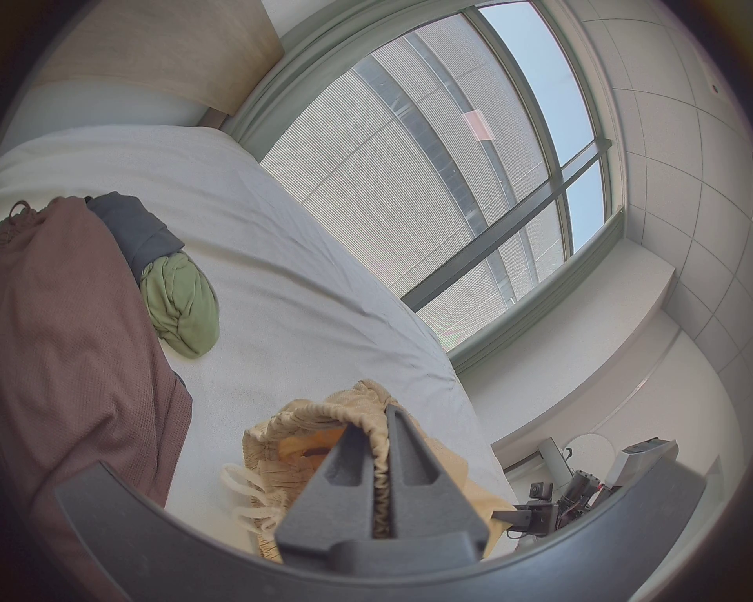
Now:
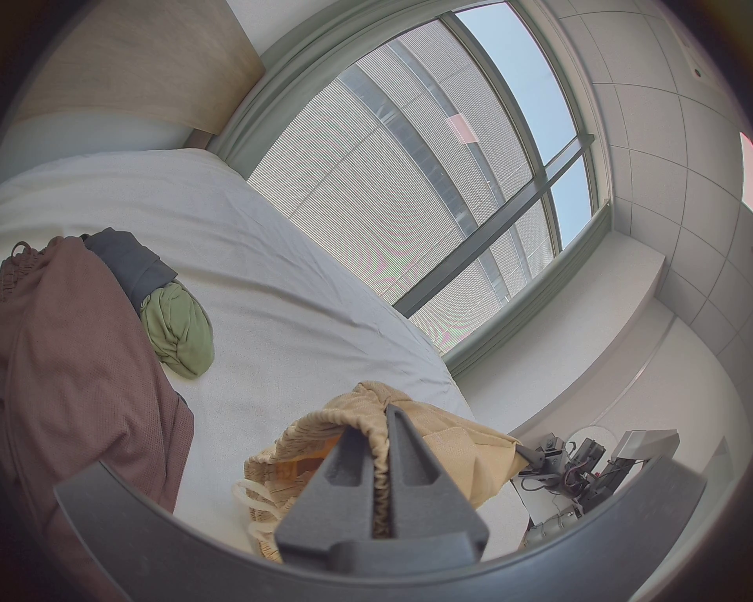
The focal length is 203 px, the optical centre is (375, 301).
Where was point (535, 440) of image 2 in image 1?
[533, 444]
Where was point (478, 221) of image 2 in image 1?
[488, 221]
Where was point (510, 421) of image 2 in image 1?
[509, 424]
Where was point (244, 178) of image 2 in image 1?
[256, 160]
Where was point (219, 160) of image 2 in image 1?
[232, 140]
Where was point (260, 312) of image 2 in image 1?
[269, 293]
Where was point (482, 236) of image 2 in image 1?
[491, 236]
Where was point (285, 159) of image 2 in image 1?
[298, 146]
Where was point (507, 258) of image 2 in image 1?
[515, 259]
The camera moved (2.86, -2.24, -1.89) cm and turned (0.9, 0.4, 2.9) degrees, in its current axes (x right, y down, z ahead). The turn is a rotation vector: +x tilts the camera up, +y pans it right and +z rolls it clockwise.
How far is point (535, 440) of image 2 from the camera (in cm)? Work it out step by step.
Same point in image 1: (533, 444)
Lens distortion: too large to triangulate
Depth by eye ≈ 157.7 cm
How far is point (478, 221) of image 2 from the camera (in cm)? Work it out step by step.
Same point in image 1: (488, 221)
Lens distortion: too large to triangulate
Depth by eye ≈ 140.9 cm
